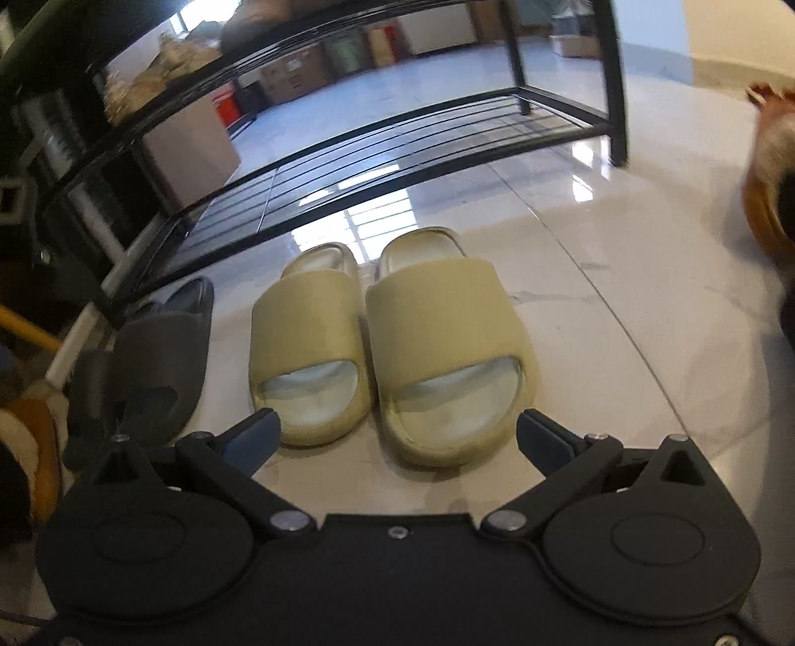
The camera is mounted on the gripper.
1. check: width of the tan slippers seen at <392, 343> < 19 cm?
yep
2. So how far away from us is the tan slippers seen at <392, 343> in this picture (cm)? No need to be exact. Use a full sentence.
The estimated depth of the tan slippers seen at <392, 343> from the camera is 23 cm.
